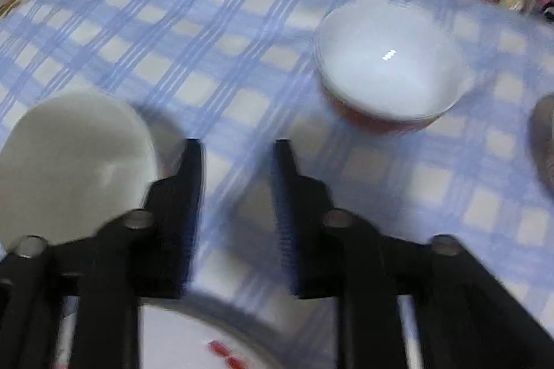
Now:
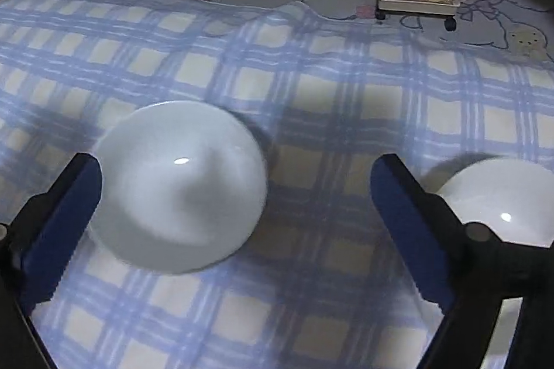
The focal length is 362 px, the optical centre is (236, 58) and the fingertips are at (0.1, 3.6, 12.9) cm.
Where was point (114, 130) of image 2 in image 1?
[338, 13]
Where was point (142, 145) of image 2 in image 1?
[360, 33]
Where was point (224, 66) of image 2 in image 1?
out of view
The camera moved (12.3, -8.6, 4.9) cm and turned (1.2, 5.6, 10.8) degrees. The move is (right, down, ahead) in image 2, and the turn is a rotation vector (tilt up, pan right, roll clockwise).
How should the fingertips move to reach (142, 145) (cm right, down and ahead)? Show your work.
Same point in image 1: (360, 33)
Lens distortion: small
Corrected for the turn = (360, 33) rotated by (-1.2, -5.6, -10.8) degrees = (316, 22)
Parallax in x = 316 - 142 = 174 px
Pixels from centre = 316 - 236 = 80 px
Depth = (focal length * move right - pixels from centre * move ahead) / parallax = (362 * 12.3 - 80 * 4.9) / 174 = (4452.6 - 392) / 174 = 4060.6 / 174 = 23.3 cm
Right of the camera: about -6.3 cm
Down from the camera: about 5.9 cm
Offset = (right, down, depth) - fingertips = (-6.3, 5.9, 23.3) - (0.1, 3.6, 12.9) = (-6.4, 2.3, 10.4) cm
Would closing now pinch that exact spot? no
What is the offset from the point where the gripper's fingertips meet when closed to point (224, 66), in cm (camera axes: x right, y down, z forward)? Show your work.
Same point in image 1: out of view, so can't triangulate
Depth by eye: about 29.4 cm
Right of the camera = (x - centre x) * depth / focal length = (224 - 236) * 29.4 / 362 = -1.0 cm
Down from the camera = (y - centre y) * depth / focal length = (66 - 58) * 29.4 / 362 = 0.6 cm
Offset = (right, down, depth) - fingertips = (-1.0, 0.6, 29.4) - (0.1, 3.6, 12.9) = (-1.1, -3.0, 16.5) cm
Would closing now pinch that exact spot? no
